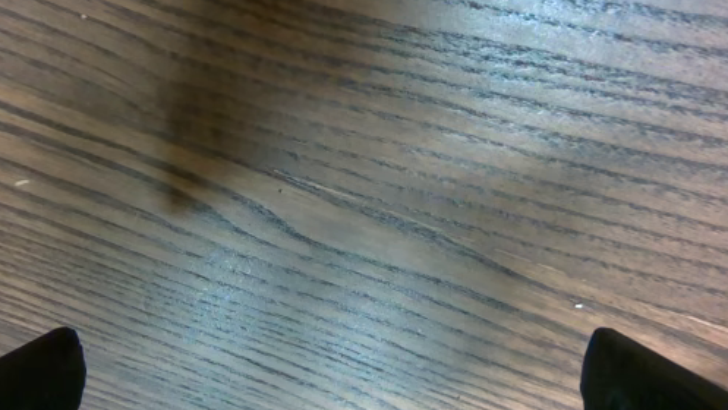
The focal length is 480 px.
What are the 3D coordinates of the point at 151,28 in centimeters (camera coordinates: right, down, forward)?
(-4.7, -3.9, 10.0)

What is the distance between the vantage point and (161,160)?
0.112 metres

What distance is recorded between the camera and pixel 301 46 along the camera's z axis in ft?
0.334

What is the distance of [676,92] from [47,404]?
13.9 cm

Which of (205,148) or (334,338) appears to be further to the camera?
(334,338)

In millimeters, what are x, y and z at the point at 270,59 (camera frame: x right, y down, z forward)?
(-21, -32, 103)

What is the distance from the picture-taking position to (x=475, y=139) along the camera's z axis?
0.361 ft

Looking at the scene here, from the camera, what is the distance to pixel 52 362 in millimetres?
82

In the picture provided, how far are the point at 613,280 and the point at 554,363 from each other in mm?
28

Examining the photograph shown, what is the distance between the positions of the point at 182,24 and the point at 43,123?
0.044 meters

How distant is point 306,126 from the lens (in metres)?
0.109

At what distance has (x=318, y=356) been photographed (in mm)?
134

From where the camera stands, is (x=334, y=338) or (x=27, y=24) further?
(x=334, y=338)

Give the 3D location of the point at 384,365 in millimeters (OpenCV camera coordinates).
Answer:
(5, 45, 135)

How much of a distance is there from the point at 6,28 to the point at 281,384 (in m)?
0.115

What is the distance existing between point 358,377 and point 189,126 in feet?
0.272

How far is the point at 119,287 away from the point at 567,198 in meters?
0.118

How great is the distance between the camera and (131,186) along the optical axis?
4.51 inches

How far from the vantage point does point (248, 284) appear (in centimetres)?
12.5

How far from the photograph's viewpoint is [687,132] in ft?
0.359
